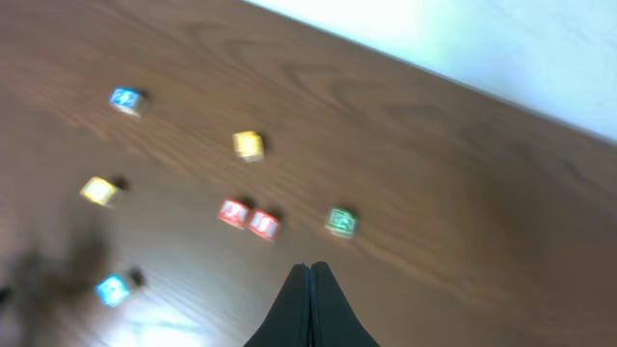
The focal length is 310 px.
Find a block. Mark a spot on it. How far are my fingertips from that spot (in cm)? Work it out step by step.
Where the fingertips would meet: pixel (304, 286), depth ~ 9.5 cm
Block: pixel (264, 225), depth ~ 44.6 cm
Ahead = object depth - fingertip depth = 44.6 - 9.5 = 35.1 cm
Right of the fingertips ~ -5.8 cm
Down from the fingertips ~ 4.1 cm
Straight-line distance = sqrt(ahead**2 + right**2 + down**2) = sqrt(35.1**2 + (-5.8)**2 + 4.1**2) = 35.8 cm
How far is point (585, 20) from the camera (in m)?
0.401
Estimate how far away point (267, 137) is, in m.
0.519
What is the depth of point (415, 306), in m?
0.450
